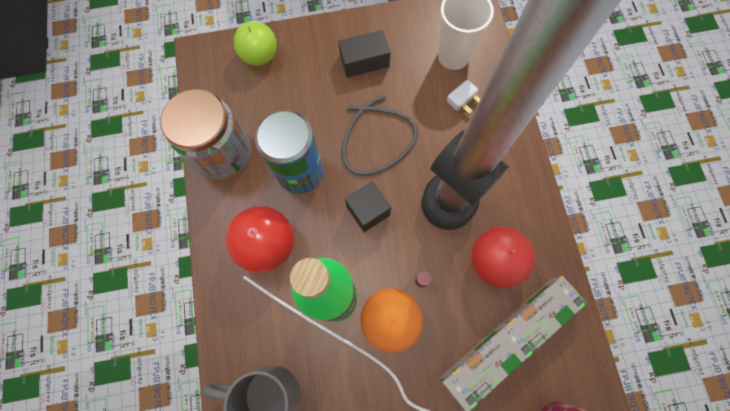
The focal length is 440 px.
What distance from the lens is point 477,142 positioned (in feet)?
1.23

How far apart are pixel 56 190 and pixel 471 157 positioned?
156.4cm

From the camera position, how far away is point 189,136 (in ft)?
1.69

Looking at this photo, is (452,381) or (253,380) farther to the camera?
(253,380)

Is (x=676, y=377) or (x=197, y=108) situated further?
(x=676, y=377)

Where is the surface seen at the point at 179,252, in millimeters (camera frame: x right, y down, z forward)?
(-595, 150, 1413)

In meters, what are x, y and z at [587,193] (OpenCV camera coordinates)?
(0.730, -0.039, 1.441)

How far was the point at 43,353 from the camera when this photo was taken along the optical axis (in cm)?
133.5

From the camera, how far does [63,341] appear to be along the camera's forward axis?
1.34m

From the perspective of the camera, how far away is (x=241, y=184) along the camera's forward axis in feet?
2.02

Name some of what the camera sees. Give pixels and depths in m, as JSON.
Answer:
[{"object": "cap", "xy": [423, 279], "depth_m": 0.545}, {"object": "block", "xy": [368, 206], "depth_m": 0.557}, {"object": "cup", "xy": [458, 39], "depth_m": 0.579}, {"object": "bottle", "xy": [327, 289], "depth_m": 0.367}]

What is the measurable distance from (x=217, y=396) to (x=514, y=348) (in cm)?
33.7

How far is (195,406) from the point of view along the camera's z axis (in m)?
1.29

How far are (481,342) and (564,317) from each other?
0.331 ft

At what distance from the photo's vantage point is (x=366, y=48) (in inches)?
24.77

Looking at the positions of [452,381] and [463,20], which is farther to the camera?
[463,20]

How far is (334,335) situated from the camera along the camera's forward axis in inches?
21.76

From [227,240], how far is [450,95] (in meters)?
0.36
